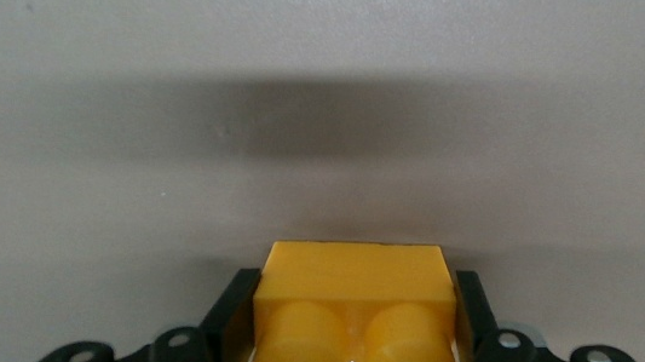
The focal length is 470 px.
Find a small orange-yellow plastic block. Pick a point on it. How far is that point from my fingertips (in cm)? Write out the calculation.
Where the fingertips would meet: pixel (357, 291), depth ≈ 16.4 cm
Small orange-yellow plastic block: pixel (350, 311), depth ≈ 14.0 cm
Forward = object depth - fingertip depth = 14.0 - 16.4 = -2.4 cm
Right of the fingertips ≈ -0.1 cm
Down from the fingertips ≈ -0.3 cm
Total distance = √(forward² + right² + down²) = √((-2.4)² + (-0.1)² + (-0.3)²) = 2.4 cm
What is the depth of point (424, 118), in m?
0.168
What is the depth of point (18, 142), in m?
0.159
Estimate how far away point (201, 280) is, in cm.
17.3
